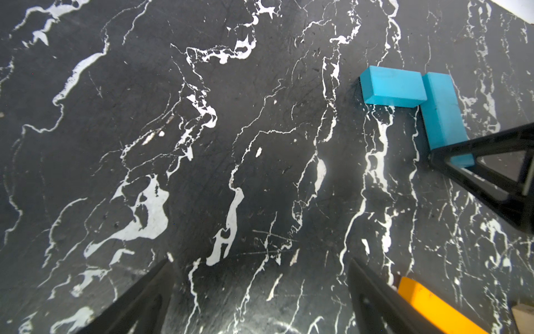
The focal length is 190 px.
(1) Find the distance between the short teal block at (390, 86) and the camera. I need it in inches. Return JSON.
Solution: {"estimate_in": 6.9}
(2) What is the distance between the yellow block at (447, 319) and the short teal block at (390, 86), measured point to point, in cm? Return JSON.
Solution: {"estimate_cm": 17.7}
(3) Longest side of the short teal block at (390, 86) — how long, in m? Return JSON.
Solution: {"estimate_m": 0.063}
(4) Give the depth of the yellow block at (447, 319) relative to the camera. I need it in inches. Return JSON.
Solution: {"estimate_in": 5.2}
